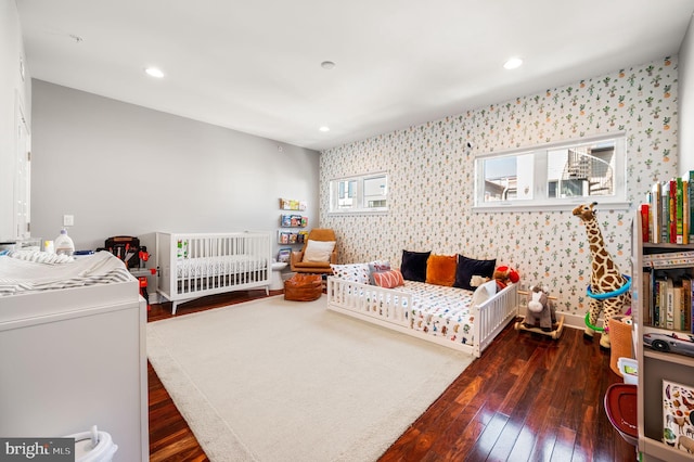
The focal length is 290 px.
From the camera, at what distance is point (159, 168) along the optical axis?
3760mm

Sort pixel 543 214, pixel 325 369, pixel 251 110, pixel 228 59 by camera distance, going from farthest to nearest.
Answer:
pixel 251 110, pixel 543 214, pixel 228 59, pixel 325 369

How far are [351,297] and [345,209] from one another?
7.75 ft

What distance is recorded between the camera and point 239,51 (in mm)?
2418

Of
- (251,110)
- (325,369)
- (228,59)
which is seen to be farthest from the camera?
(251,110)

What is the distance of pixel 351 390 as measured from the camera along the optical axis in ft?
5.89

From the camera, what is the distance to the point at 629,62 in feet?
8.26

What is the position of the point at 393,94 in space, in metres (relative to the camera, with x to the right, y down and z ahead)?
(0.50, -1.48, 3.17)

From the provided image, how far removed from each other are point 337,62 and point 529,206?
2450mm

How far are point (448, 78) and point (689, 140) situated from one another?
5.98 feet

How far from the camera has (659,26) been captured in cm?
206

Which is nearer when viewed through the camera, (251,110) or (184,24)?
(184,24)

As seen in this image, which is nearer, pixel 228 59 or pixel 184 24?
pixel 184 24

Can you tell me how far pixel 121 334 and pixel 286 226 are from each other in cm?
421

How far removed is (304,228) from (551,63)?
4149 millimetres

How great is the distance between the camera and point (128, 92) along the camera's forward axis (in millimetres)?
3217

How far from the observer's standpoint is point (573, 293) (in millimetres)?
2920

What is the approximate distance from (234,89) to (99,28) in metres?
1.14

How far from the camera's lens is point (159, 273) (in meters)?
3.61

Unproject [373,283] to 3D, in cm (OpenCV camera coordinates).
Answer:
(31, 61, 338)

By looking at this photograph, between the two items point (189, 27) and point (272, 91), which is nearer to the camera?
point (189, 27)

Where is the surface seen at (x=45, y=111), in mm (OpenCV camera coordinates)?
(-3123, -1239, 3008)

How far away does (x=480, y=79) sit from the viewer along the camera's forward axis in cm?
282
